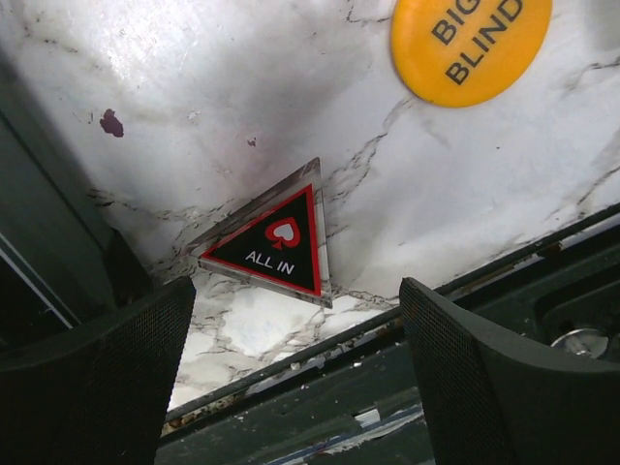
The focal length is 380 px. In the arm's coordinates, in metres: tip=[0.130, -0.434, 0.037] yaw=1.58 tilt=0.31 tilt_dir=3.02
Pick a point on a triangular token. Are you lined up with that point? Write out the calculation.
Triangular token: pixel (269, 244)
Spot straight below the gripper: (295, 262)
Gap right in the image ~ -0.010 m
Gap up in the image ~ 0.010 m
Image right, in the arm's axes = (cos(yaw), sin(yaw)) = (cos(1.58), sin(1.58)) = (-0.009, 1.000)
Image up, in the arm's axes = (-sin(yaw), cos(yaw)) = (-1.000, -0.009)
Move = gap right * image right + gap up * image up = -0.010 * (-0.009, 1.000) + 0.010 * (-1.000, -0.009) = (-0.010, -0.010) m
New position = tip + move = (0.130, -0.434) + (-0.010, -0.010) = (0.120, -0.444) m
Length of the move = sqrt((-0.010)**2 + (-0.010)**2) = 0.014 m
Lined up (within 0.02 m)? 0.014 < 0.02, so yes
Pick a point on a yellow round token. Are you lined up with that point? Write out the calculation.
Yellow round token: pixel (461, 50)
Spot straight below the gripper: (295, 262)
Gap right in the image ~ 0.055 m
Gap up in the image ~ 0.082 m
Image right, in the arm's axes = (cos(yaw), sin(yaw)) = (cos(1.58), sin(1.58)) = (-0.009, 1.000)
Image up, in the arm's axes = (-sin(yaw), cos(yaw)) = (-1.000, -0.009)
Move = gap right * image right + gap up * image up = 0.055 * (-0.009, 1.000) + 0.082 * (-1.000, -0.009) = (-0.082, 0.054) m
New position = tip + move = (0.130, -0.434) + (-0.082, 0.054) = (0.048, -0.380) m
Length of the move = sqrt((-0.082)**2 + 0.054**2) = 0.098 m
Lined up (within 0.02 m)? 0.098 >= 0.02, so no
